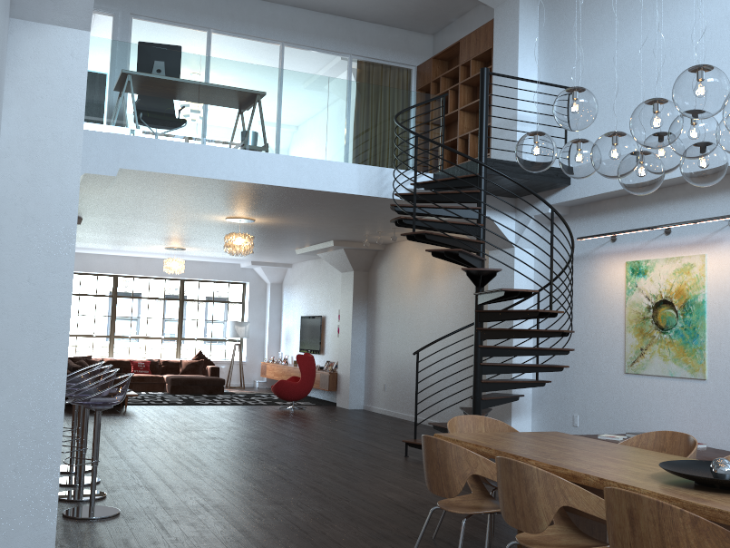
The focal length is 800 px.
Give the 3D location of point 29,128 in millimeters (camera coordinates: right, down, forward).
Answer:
(-1304, -566, 3104)

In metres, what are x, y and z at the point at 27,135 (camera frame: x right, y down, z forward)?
(-1.31, -0.54, 3.10)

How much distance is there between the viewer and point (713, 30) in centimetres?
786

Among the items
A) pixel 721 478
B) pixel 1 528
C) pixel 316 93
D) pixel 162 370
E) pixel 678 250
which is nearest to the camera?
pixel 1 528

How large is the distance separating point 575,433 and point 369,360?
232 inches

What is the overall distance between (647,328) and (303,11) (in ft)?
23.7

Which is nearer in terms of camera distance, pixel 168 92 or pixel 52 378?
pixel 52 378

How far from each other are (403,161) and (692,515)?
7287 millimetres

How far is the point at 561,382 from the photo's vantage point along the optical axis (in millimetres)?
9672

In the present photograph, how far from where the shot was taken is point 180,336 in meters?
19.3

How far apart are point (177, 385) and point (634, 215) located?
10.8 m

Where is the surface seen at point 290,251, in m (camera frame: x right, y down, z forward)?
(-1.51, -0.45, 16.30)

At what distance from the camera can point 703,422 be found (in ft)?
25.3

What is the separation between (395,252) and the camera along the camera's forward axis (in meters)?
14.1

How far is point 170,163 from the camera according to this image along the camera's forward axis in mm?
8502

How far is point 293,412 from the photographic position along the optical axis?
45.4 ft

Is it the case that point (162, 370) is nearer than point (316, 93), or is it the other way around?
point (316, 93)

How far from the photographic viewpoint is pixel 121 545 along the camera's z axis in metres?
5.04

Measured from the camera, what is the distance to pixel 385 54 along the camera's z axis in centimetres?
1289

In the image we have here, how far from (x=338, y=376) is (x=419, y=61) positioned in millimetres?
6020

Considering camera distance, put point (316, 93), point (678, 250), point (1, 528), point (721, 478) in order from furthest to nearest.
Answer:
1. point (316, 93)
2. point (678, 250)
3. point (721, 478)
4. point (1, 528)

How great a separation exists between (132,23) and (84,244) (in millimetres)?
6261

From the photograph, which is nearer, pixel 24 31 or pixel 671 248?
pixel 24 31
